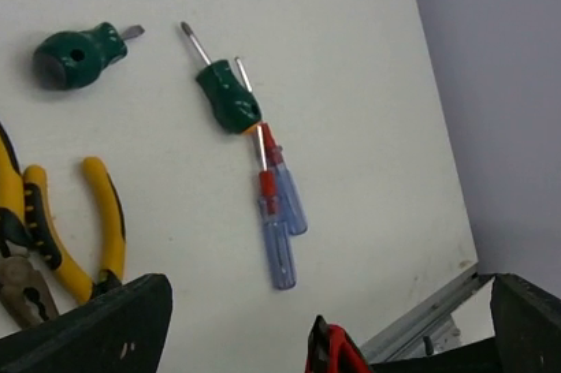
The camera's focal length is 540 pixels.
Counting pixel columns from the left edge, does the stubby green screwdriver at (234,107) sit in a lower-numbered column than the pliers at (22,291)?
no
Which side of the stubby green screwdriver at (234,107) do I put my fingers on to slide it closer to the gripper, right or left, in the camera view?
left
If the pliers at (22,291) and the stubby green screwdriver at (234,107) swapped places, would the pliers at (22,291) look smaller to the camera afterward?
yes
